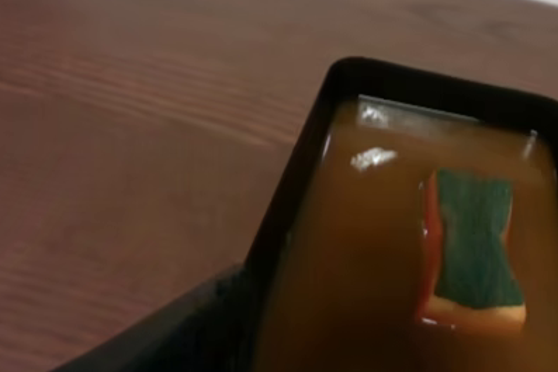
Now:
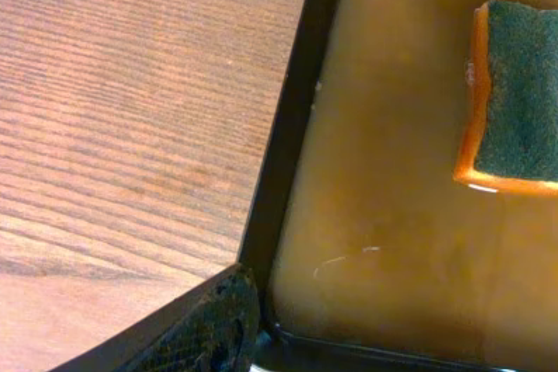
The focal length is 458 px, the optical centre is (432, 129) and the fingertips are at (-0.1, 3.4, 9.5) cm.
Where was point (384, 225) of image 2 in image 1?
[348, 366]
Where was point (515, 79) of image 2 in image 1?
[463, 226]
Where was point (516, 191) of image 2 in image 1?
[473, 325]
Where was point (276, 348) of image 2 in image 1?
out of view
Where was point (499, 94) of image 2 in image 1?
[451, 236]
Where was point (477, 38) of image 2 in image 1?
[428, 197]
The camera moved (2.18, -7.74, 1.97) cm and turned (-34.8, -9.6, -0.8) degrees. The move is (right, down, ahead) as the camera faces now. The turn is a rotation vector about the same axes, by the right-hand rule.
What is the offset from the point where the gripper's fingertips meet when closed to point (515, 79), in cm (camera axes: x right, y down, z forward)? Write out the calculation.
In image 1: (463, 226)
Lens distortion: small
Corrected for the turn = (463, 226) rotated by (34.8, 9.6, 0.8) degrees = (549, -65)
Shift in y = -65 − 79 = -144 px
Pixels from centre = -65 − 129 = -194 px
Depth = (focal length × move down − pixels from centre × move ahead) ÷ shift = (458 × (-7.74) − (-194) × 1.97) ÷ (-144) = (-3544.92 − (-382.18)) ÷ (-144) = -3162.74 ÷ (-144) = 22.0 cm
Right of the camera = (x − centre x) × depth ÷ focal length = (515 − 432) × 22.0 ÷ 458 = 4.0 cm
Down from the camera = (y − centre y) × depth ÷ focal length = (79 − 129) × 22.0 ÷ 458 = -2.4 cm
From the fingertips = (right, down, depth) − fingertips = (4.0, -2.4, 22.0) − (-0.1, 3.4, 9.5) = (4.1, -5.8, 12.5) cm
Between the fingers? no
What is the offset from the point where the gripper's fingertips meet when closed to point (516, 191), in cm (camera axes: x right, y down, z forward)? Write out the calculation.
In image 1: (473, 325)
Lens distortion: small
Corrected for the turn = (473, 325) rotated by (34.8, 9.6, 0.8) degrees = (549, 36)
Shift in y = 36 − 191 = -155 px
Pixels from centre = 36 − 129 = -93 px
Depth = (focal length × move down − pixels from centre × move ahead) ÷ shift = (458 × (-7.74) − (-93) × 1.97) ÷ (-155) = (-3544.92 − (-183.21)) ÷ (-155) = -3361.71 ÷ (-155) = 21.7 cm
Right of the camera = (x − centre x) × depth ÷ focal length = (516 − 432) × 21.7 ÷ 458 = 4.0 cm
Down from the camera = (y − centre y) × depth ÷ focal length = (191 − 129) × 21.7 ÷ 458 = 2.9 cm
From the fingertips = (right, down, depth) − fingertips = (4.0, 2.9, 21.7) − (-0.1, 3.4, 9.5) = (4.1, -0.5, 12.2) cm
Between the fingers? no
